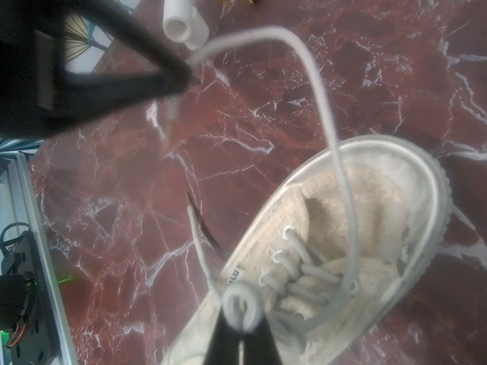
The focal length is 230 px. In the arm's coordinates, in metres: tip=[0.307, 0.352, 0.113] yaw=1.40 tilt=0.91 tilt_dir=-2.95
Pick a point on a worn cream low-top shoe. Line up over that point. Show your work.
Worn cream low-top shoe: pixel (374, 186)
Where the gripper would land: (268, 298)
Error right in the picture ≈ 0.062 m
Error up in the picture ≈ 0.055 m
Picture right, in the arm's axes = (cos(yaw), sin(yaw)) = (cos(1.40), sin(1.40)) = (0.170, 0.985)
Picture up, in the arm's axes = (-sin(yaw), cos(yaw)) = (-0.985, 0.170)
Move = error right × picture right + error up × picture up = 0.062 × (0.170, 0.985) + 0.055 × (-0.985, 0.170) = (-0.044, 0.070) m
Target = tip + move = (0.307, 0.352) + (-0.044, 0.070) = (0.263, 0.422) m
Length of the move = √((-0.044)² + 0.070²) = 0.083 m
Lined up already (within 0.02 m)? 0.083 ≥ 0.02, so no
